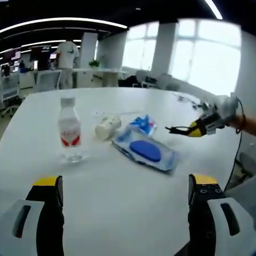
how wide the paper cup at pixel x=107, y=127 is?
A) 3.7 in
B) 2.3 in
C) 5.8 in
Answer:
B) 2.3 in
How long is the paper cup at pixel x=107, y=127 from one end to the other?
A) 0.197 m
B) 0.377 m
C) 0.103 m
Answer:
C) 0.103 m
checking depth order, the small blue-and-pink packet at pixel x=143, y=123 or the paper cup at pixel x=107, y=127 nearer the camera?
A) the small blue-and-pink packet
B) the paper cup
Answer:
B) the paper cup
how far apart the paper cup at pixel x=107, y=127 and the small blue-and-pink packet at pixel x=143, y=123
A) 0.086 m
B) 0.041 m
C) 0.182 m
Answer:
C) 0.182 m
